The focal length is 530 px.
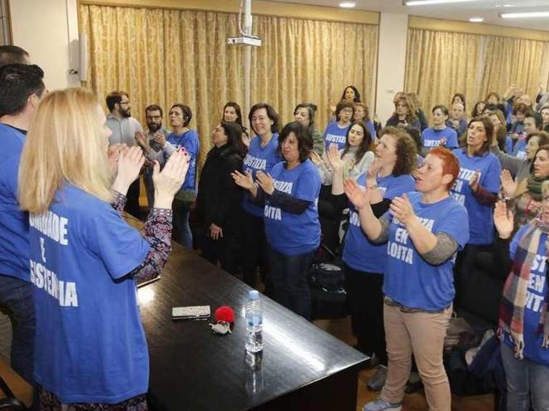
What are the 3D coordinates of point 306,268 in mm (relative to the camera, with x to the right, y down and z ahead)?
(211, 414, 3435)

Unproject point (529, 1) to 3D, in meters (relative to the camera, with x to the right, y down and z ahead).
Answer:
(3.33, -2.68, 6.73)

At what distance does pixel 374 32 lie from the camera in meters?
8.56

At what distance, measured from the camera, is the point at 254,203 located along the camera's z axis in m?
3.59

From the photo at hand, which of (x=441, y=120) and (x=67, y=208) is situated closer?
(x=67, y=208)

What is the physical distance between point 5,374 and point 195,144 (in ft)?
9.91

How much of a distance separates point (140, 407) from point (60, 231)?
0.59 metres

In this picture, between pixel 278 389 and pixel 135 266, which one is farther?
pixel 278 389

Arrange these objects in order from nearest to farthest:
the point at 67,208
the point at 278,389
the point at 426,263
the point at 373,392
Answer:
the point at 67,208 → the point at 278,389 → the point at 426,263 → the point at 373,392

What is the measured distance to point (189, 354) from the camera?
1984 mm

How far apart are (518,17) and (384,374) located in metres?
7.51

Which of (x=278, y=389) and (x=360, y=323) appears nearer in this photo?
(x=278, y=389)

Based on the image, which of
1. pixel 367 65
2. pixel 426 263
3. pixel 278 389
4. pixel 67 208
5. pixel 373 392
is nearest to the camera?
pixel 67 208

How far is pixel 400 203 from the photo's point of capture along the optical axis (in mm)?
2253

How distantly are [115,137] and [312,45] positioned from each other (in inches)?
154

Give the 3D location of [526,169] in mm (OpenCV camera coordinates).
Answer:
(2056, -292, 4206)

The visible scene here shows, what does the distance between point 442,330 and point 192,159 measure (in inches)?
115

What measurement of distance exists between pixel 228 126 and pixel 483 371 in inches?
97.1

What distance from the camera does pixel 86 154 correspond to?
4.67 feet

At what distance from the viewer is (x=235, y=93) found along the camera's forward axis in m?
7.45

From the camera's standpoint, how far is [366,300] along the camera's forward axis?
3049 millimetres

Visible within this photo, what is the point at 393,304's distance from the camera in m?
2.51

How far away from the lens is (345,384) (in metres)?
1.94
